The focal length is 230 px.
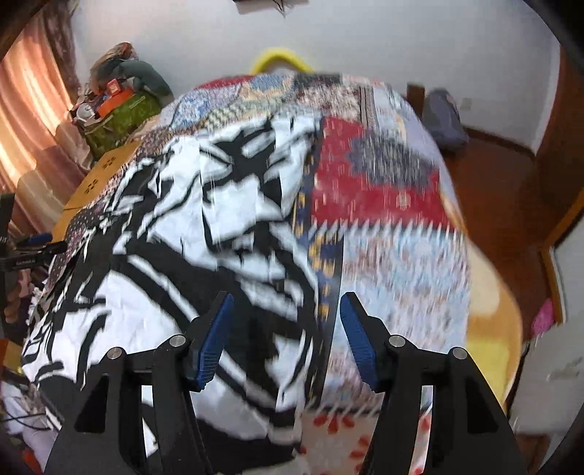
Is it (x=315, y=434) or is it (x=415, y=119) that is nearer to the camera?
(x=315, y=434)

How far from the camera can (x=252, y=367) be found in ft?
0.428

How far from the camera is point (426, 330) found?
0.501 feet

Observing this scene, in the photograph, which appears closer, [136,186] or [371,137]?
[371,137]

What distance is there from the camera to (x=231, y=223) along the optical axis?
21.3 cm

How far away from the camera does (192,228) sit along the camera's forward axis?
230mm

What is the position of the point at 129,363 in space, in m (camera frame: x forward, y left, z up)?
(0.060, 0.058, -0.045)

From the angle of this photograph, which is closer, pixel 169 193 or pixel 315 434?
pixel 315 434

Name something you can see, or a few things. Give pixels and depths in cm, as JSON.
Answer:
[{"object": "black-and-white patterned garment", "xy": [204, 234], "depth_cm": 21.8}, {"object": "multicoloured patchwork bedspread", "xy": [379, 190], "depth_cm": 20.9}]

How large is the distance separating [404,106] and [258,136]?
1.556ft

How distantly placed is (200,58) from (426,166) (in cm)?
161.6

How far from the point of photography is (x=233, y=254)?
0.204m

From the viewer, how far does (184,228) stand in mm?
232

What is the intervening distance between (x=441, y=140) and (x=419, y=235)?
1.190m

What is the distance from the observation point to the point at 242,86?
1.965 feet

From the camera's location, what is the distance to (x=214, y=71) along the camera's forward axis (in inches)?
45.68

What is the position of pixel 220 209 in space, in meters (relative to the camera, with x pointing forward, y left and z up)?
(0.224, 0.067, 0.034)

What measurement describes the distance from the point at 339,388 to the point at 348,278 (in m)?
0.096
